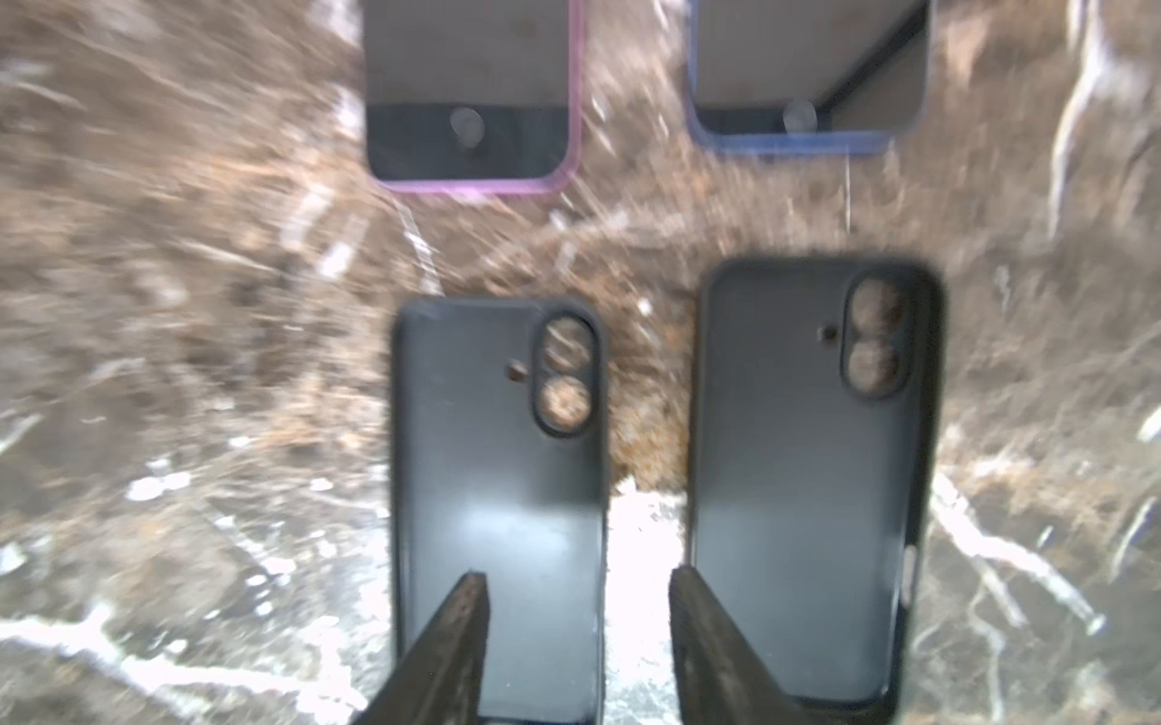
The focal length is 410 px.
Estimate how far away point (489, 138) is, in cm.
12.9
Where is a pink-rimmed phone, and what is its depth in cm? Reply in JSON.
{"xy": [470, 93], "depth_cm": 12.9}
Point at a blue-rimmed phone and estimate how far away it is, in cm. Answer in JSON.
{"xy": [810, 69], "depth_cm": 12.4}
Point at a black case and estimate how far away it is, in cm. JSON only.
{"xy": [501, 501], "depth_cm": 14.1}
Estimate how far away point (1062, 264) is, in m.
0.130
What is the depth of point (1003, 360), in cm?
13.3
